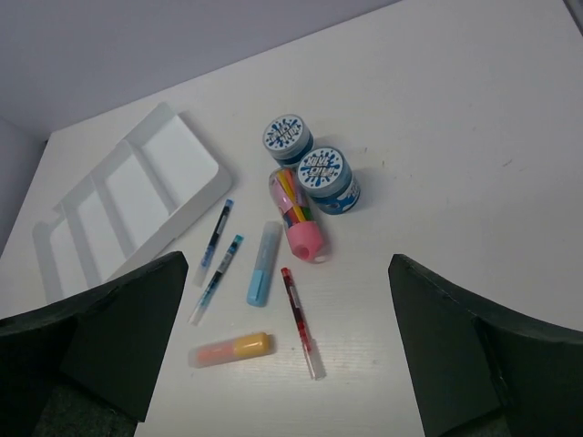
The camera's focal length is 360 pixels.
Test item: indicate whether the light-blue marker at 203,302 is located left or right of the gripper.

left

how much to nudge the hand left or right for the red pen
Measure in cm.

right by 1.5 centimetres

